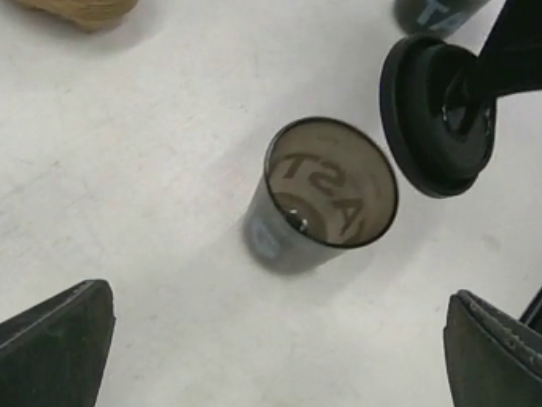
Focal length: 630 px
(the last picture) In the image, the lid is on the right.
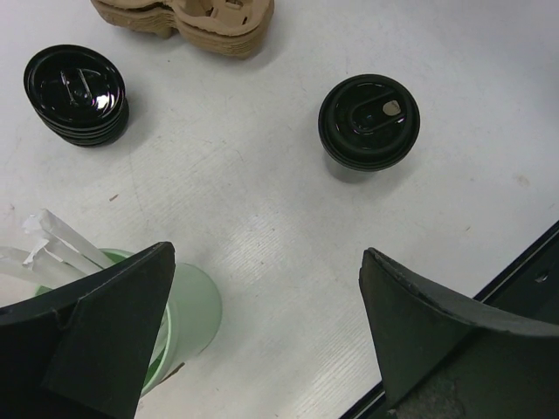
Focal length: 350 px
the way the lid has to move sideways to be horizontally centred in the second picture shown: left.
